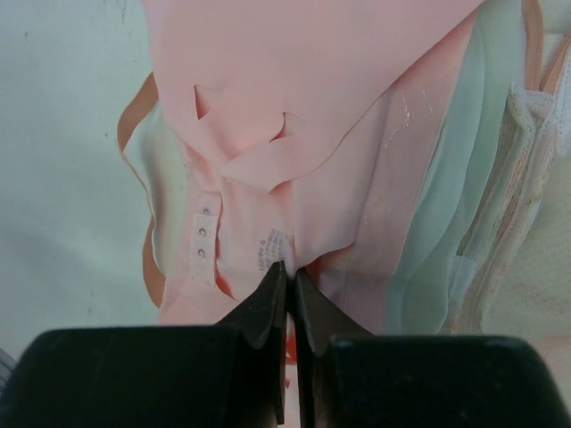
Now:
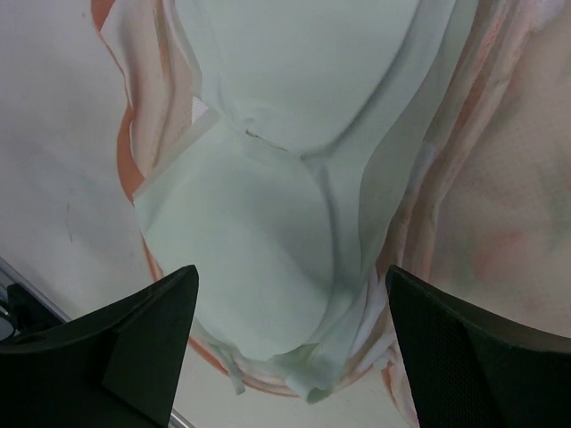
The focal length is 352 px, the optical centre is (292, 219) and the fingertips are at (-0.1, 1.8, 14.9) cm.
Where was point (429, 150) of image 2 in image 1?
[470, 265]
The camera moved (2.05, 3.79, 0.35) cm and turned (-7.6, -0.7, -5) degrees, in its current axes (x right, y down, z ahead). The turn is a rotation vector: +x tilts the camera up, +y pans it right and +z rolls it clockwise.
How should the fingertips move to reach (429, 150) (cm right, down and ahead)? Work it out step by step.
Match in image 1: (470, 265)
Lens distortion: small
Without the rotation = (470, 265) rotated by (7.6, 0.7, 5) degrees = (471, 234)
Parallax in y = 234 - 150 = 84 px
Pixels from centre = 234 - 219 = 15 px
Depth = (focal length * move down - pixels from centre * move ahead) / parallax = (352 * 3.79 - 15 * 0.35) / 84 = (1334.08 - 5.25) / 84 = 1328.83 / 84 = 15.8 cm
Right of the camera = (x - centre x) * depth / focal length = (429 - 292) * 15.8 / 352 = 6.1 cm
Down from the camera = (y - centre y) * depth / focal length = (150 - 219) * 15.8 / 352 = -3.1 cm
From the fingertips = (right, down, depth) - fingertips = (6.1, -3.1, 15.8) - (-0.1, 1.8, 14.9) = (6.2, -4.9, 0.9) cm
If I closed now, would that point be between the fingertips? no
